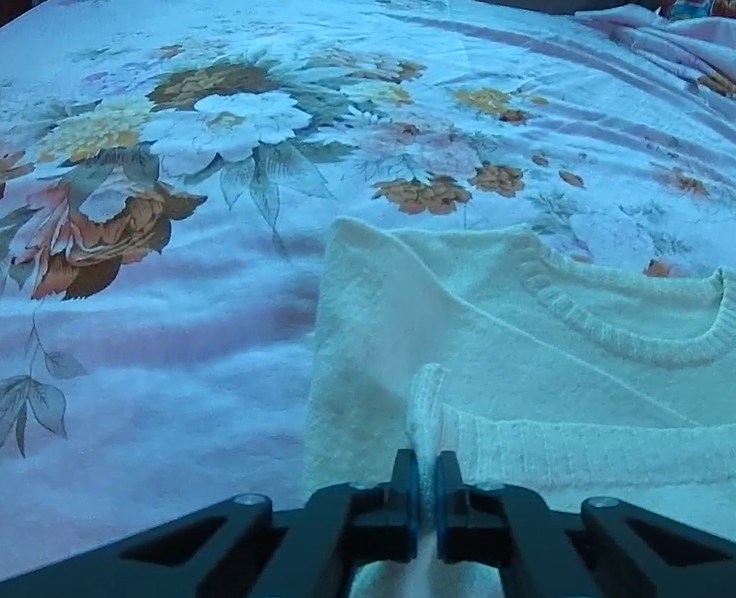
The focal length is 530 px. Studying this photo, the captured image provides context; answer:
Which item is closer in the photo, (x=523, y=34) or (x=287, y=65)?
(x=287, y=65)

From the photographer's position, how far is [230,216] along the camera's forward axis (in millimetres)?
303

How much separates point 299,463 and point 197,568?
0.430 ft

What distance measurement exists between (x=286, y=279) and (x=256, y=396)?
0.072 m

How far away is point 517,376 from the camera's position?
22.7 cm

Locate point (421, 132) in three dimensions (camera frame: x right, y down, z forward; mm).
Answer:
(41, -135, 406)

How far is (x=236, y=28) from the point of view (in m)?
0.629

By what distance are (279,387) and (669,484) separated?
0.172 meters

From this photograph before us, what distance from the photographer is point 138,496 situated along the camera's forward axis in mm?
180

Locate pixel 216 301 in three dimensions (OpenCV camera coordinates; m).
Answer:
(-0.076, 0.000, 0.255)

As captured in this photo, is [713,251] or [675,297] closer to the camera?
[675,297]

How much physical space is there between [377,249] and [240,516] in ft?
0.582

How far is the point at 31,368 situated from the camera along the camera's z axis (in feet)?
0.710

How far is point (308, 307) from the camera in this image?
0.255 metres

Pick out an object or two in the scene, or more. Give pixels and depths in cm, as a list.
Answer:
- small cream knit sweater (583, 340): 25.0 cm
- pink flowered bedsheet (161, 143): 36.6 cm

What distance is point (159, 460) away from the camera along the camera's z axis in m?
0.192

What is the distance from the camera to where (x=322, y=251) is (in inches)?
11.15

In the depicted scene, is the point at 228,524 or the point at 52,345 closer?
the point at 228,524
